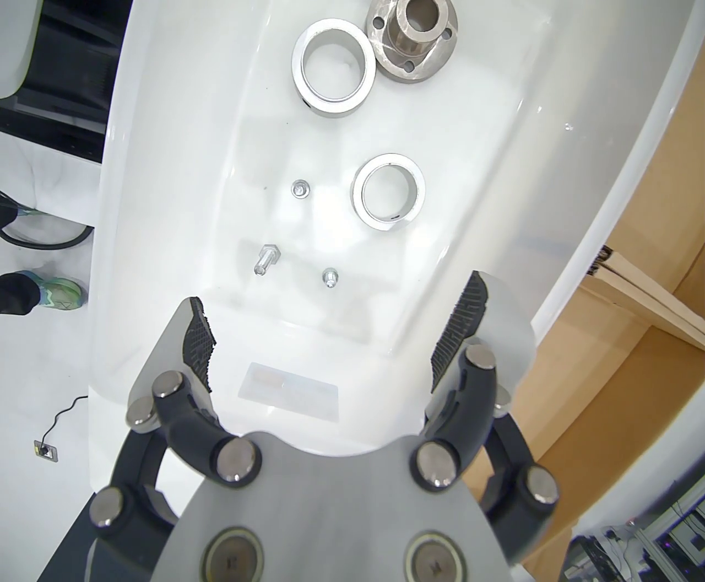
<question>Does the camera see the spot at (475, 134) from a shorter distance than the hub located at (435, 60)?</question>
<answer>No</answer>
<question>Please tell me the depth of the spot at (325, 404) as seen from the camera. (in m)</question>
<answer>0.164 metres</answer>
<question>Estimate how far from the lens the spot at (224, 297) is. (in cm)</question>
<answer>20.8 centimetres</answer>
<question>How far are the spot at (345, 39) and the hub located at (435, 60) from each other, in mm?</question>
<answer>55 millimetres</answer>
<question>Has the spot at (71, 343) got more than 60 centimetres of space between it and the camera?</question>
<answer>Yes</answer>
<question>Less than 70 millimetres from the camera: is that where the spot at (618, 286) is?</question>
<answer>No</answer>
